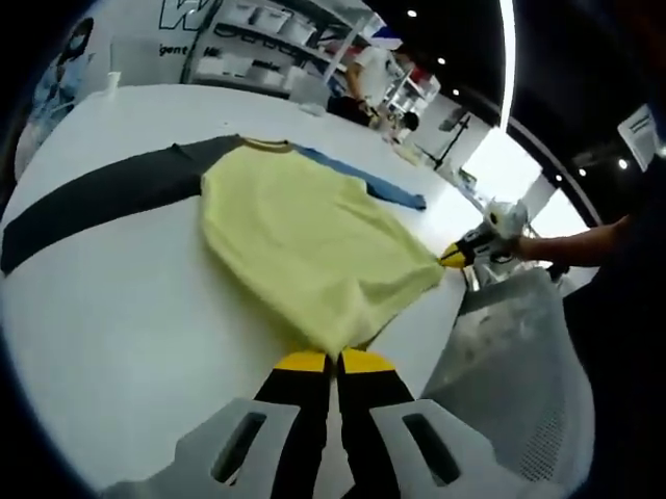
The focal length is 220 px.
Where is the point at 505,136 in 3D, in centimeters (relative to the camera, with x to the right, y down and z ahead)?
(413.4, -277.1, 372.0)

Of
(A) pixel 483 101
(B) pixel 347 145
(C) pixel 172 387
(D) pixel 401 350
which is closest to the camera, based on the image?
(C) pixel 172 387

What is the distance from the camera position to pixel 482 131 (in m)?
4.070

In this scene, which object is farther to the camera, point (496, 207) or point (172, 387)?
point (496, 207)

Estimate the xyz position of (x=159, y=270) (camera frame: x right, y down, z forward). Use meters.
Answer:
(-0.144, 0.018, 0.136)

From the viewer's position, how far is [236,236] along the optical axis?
0.198 m

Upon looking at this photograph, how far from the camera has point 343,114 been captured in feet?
5.064

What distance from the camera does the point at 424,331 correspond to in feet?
0.806

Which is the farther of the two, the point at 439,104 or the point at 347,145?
the point at 439,104

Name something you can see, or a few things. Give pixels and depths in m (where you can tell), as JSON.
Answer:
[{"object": "long-sleeved shirt", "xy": [312, 234], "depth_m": 0.261}, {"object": "round white table", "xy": [125, 332]}]

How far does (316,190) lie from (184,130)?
0.964 ft

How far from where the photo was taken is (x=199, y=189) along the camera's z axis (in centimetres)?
21.8

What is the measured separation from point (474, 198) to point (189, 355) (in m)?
3.813

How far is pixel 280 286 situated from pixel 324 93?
257.1cm

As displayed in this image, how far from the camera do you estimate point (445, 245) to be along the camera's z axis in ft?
1.628

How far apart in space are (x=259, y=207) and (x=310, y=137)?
43.9 cm

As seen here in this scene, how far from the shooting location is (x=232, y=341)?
13.6 cm

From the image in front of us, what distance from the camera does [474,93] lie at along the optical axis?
3.476 metres
